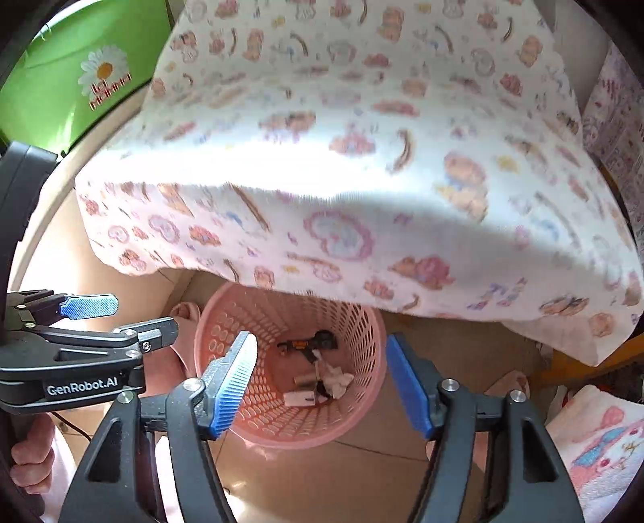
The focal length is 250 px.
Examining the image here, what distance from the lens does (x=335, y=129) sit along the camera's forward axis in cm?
12.4

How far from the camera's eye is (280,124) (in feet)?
0.44

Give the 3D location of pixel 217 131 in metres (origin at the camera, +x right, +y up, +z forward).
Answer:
(-0.072, 0.097, 0.142)

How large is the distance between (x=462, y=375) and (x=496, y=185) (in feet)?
1.51

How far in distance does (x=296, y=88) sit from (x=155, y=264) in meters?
0.33

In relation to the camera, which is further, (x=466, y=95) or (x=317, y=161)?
(x=466, y=95)

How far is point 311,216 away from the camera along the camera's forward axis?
0.11 metres

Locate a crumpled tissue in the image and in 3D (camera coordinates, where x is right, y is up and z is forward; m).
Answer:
(336,378), at (0.027, -0.200, 0.430)

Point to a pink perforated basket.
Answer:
(362,322)

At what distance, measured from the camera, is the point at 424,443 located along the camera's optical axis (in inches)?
14.51

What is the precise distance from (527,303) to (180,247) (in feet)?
0.89

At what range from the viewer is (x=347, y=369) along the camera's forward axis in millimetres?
443

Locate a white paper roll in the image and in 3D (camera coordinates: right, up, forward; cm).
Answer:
[300,398], at (-3.7, -21.3, 37.6)

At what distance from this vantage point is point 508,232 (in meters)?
0.08

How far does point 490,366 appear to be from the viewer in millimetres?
413

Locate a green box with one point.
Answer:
[81, 81]

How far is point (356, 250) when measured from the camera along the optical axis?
11.7 cm

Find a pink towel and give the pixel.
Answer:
(604, 442)

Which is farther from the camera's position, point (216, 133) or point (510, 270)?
point (216, 133)

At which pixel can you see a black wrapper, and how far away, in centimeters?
(314,342), 48.2 centimeters

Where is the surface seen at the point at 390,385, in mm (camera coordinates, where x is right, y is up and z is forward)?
(135, -224, 436)

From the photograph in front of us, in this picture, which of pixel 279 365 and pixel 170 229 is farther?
pixel 279 365
